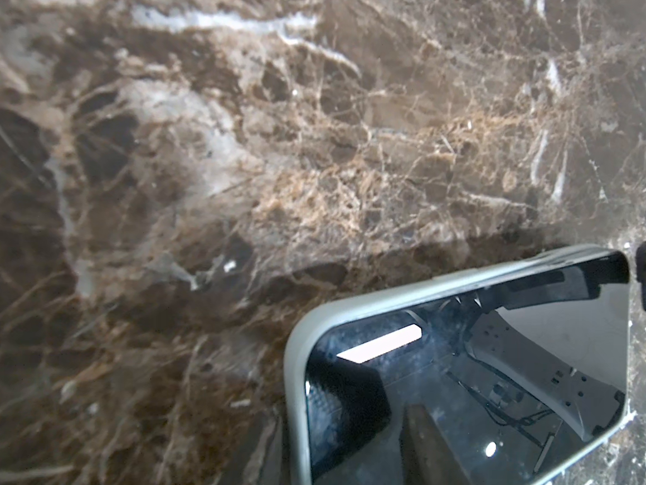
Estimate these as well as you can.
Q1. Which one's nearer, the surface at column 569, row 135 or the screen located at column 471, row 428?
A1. the screen located at column 471, row 428

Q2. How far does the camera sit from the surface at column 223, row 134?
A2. 9.5 cm

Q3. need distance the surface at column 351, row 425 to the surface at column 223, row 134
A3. 7.6 cm

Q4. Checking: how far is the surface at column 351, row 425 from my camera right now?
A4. 9.8 cm

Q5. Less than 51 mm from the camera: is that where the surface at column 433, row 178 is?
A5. no

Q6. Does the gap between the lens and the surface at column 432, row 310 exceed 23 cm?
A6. no

